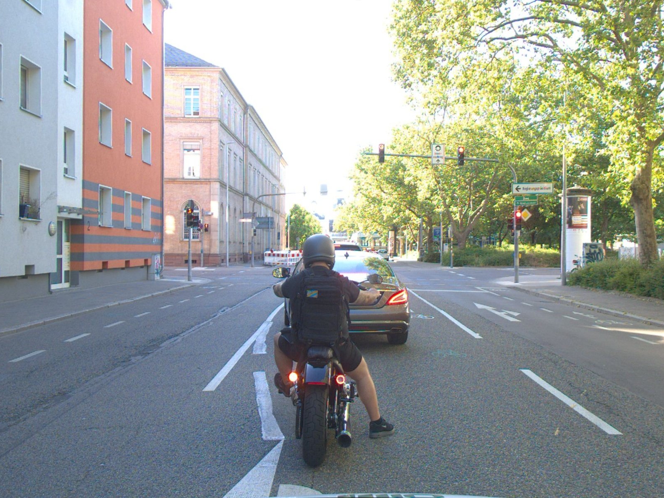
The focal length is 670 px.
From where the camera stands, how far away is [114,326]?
13.4m

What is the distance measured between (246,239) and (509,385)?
5427 cm

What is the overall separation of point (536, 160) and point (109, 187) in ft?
116

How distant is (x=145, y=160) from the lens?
1170 inches

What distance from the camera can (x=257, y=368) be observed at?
27.9ft

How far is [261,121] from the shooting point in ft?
220

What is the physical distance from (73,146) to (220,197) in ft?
91.9

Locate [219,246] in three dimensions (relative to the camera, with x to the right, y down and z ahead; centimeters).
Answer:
(-811, -15, 4867)

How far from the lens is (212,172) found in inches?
1905

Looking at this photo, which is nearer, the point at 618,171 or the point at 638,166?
the point at 638,166

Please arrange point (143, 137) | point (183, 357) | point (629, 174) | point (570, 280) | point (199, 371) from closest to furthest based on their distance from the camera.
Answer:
point (199, 371)
point (183, 357)
point (629, 174)
point (570, 280)
point (143, 137)

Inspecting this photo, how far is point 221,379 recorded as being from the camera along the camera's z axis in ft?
25.8

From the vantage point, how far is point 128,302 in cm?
1928

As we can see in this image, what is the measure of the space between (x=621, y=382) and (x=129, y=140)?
2304 cm

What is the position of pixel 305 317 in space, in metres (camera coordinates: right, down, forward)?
(-0.19, 0.48, 4.92)

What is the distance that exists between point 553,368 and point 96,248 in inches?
716

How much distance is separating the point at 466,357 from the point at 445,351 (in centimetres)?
54

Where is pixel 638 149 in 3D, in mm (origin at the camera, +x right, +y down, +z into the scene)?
(8693, -2686, 18677)

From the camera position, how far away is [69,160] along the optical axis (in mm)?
21549

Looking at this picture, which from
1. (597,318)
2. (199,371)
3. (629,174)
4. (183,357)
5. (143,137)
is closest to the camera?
(199,371)

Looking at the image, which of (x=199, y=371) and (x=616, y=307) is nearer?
(x=199, y=371)

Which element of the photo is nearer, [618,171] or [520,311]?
[520,311]

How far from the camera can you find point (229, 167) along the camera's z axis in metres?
54.0
